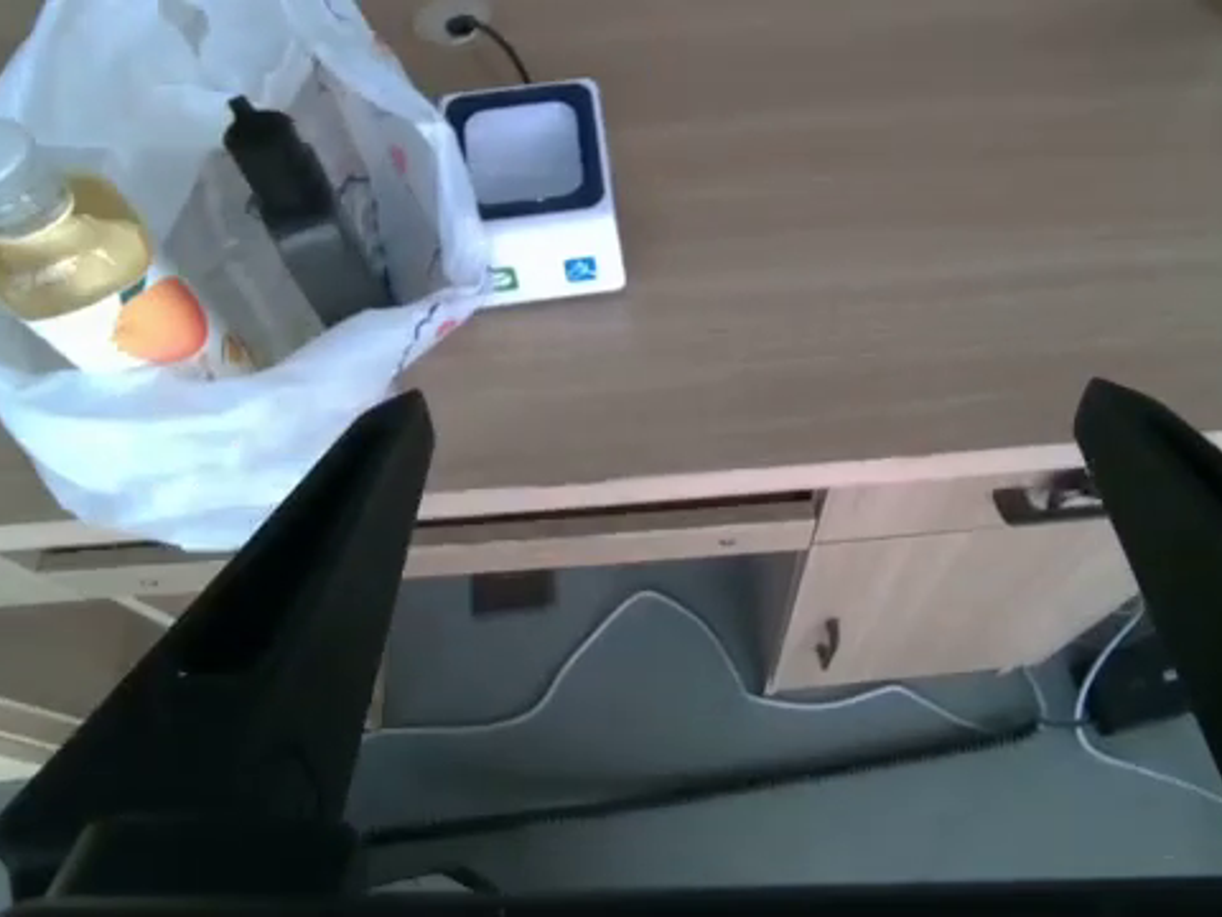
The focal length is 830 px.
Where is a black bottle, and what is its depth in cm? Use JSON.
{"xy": [294, 205], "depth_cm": 38.8}
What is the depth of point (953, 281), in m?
0.495
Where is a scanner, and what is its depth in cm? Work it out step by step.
Position in the image: (530, 192)
Opposite edges: (516, 84), (549, 298)
Span in the image = √((549 − 516)² + (298 − 84)²) = 217 px
Actual span ≈ 12.5 cm
Distance = focal length × actual span / span in the image = 830 × 12.5 / 217 = 47.8 cm
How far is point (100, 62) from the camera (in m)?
0.460
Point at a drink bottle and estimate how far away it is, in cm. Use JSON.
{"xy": [52, 240], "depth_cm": 32.6}
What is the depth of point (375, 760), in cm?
104.7
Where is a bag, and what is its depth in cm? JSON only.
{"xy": [154, 411], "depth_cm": 36.9}
